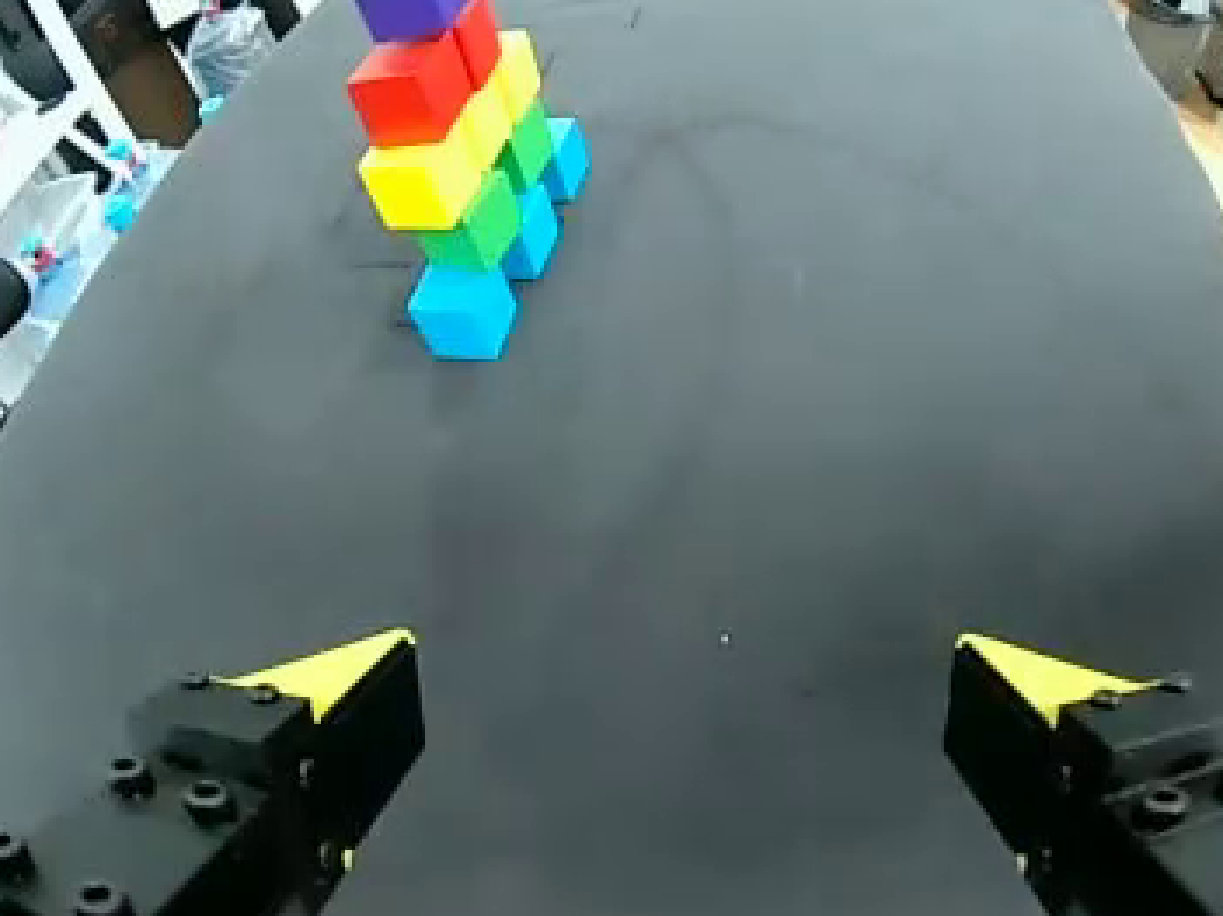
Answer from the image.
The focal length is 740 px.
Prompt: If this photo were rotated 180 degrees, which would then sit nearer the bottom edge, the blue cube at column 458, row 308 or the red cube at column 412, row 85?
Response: the red cube

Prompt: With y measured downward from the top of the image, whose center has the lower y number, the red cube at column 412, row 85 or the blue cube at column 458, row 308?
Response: the red cube

